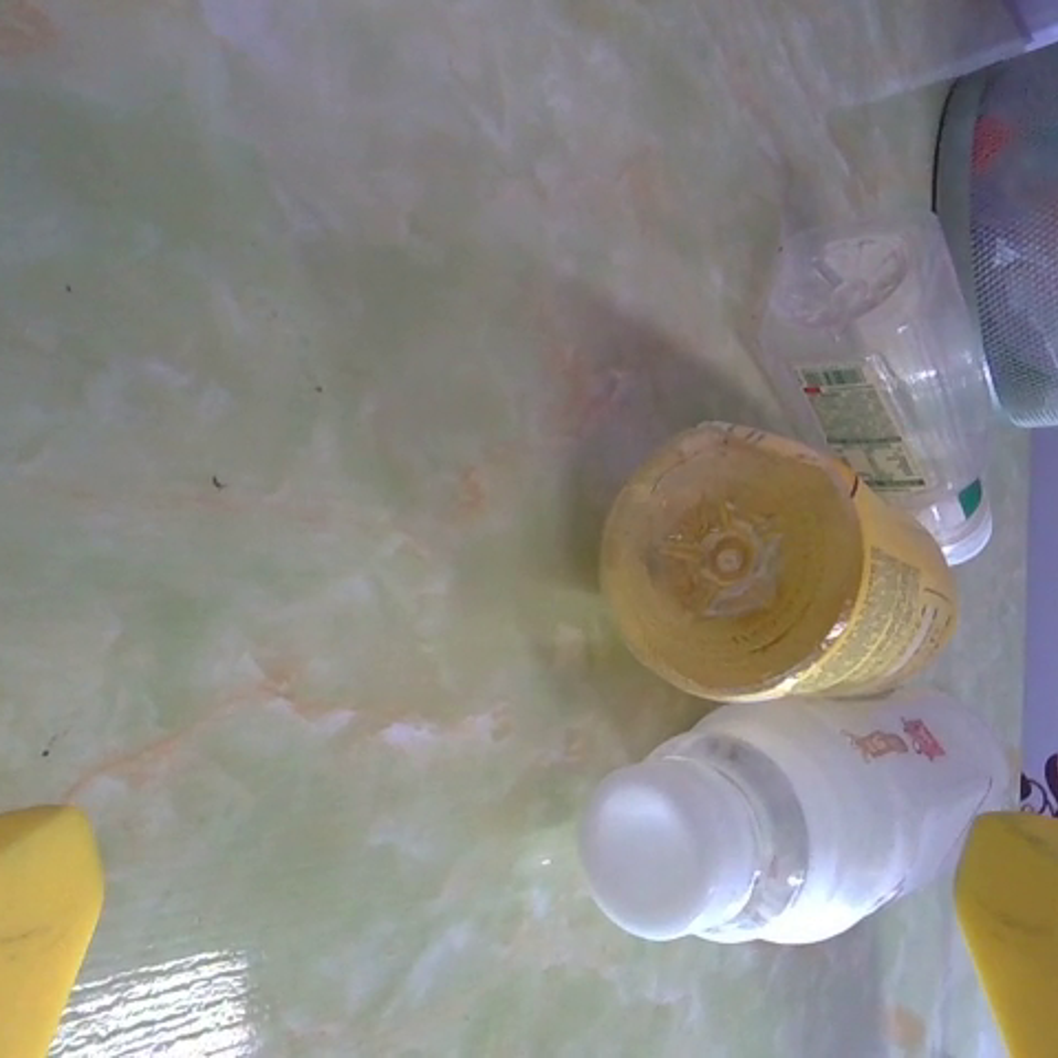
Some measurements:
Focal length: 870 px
How wide is the white cap at pixel (664, 827), for grasping purposes?
1) 4.2 cm 2) 2.4 cm 3) 0.8 cm 4) 1.3 cm
1)

Give the depth of the white bottle at pixel (772, 825) relative to the camera.
1) 36.1 cm 2) 20.7 cm 3) 11.9 cm
2)

